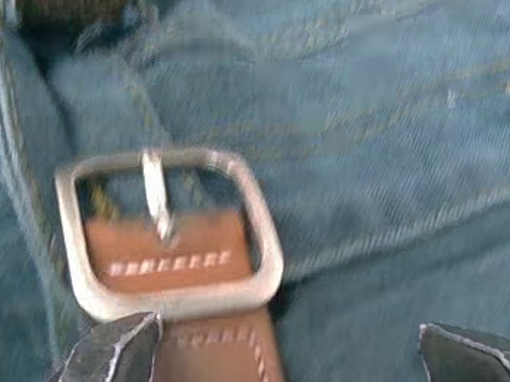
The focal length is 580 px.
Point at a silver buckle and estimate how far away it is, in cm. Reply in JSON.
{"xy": [227, 297], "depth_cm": 11.0}
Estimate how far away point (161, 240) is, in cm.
11.4
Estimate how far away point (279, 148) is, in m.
0.138
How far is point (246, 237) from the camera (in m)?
0.121
